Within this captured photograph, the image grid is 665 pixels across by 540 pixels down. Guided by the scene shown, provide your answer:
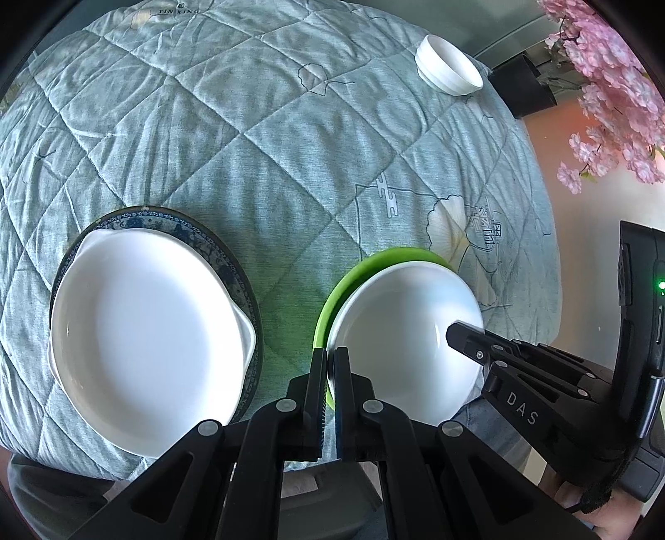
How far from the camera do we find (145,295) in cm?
13.4

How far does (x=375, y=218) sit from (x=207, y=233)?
131 millimetres

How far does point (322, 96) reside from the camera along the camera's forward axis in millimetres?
188

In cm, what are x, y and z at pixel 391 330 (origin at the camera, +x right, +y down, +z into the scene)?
(3.8, 2.7, 16.1)

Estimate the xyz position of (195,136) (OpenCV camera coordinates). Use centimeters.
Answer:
(-10.6, -11.9, 15.1)

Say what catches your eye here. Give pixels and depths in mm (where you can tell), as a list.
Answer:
- round white dish [403, 327]: 166 mm
- green plate [374, 259]: 144 mm
- white handled dish [145, 312]: 136 mm
- quilted pale green cloth [270, 137]: 173 mm
- black block [523, 83]
- blue patterned plate [174, 219]: 139 mm

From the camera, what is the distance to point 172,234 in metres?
0.141

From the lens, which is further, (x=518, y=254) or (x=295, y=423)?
(x=518, y=254)

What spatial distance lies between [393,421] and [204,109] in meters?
0.240

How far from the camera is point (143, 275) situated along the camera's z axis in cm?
13.1

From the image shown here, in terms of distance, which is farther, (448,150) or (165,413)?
(448,150)

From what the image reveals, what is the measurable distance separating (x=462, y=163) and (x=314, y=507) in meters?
0.500

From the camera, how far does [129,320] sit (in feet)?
0.431

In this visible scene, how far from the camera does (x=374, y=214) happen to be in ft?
0.669

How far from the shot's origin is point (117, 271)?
0.122 metres

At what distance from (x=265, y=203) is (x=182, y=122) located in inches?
4.14

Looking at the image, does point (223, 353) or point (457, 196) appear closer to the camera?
point (223, 353)

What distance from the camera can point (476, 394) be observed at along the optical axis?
261 millimetres
